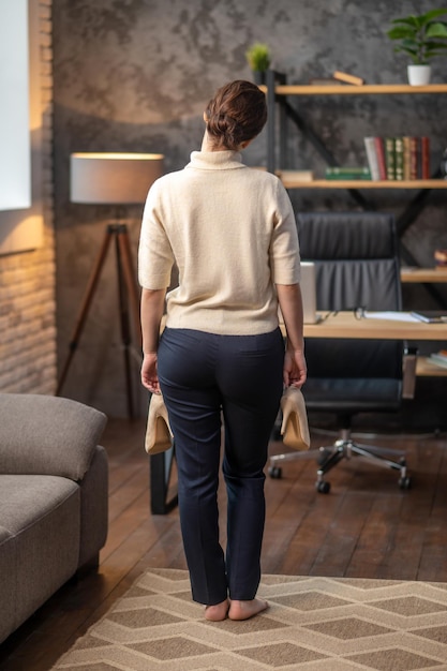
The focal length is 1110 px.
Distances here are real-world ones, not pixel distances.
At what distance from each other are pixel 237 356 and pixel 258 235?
1.08 ft

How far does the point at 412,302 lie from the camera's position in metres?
5.90

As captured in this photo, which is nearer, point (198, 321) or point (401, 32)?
point (198, 321)

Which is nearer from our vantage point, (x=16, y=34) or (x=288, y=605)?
(x=288, y=605)

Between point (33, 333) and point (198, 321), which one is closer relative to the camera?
point (198, 321)

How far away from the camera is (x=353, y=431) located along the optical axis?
5.84 meters

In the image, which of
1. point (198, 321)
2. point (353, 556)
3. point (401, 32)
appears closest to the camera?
point (198, 321)

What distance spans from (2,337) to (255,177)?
2.84 meters

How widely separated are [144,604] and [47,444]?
567 millimetres

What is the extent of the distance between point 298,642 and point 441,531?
1267mm

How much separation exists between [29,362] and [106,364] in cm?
54

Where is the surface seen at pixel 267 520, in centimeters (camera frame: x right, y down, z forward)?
(17, 72, 430)

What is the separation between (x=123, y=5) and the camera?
236 inches

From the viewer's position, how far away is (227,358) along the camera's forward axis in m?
2.98

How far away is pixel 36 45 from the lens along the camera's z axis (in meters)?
5.79

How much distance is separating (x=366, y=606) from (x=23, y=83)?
347cm

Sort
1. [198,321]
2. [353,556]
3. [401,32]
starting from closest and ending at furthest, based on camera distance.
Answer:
[198,321]
[353,556]
[401,32]

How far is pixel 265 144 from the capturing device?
5941 millimetres

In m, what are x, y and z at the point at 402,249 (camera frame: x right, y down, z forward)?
(0.94, -0.46, 5.86)

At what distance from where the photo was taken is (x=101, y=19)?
19.7 ft

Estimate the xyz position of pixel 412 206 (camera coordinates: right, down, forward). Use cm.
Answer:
(99, -68, 584)

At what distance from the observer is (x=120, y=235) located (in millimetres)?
5938

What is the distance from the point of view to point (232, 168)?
2971mm
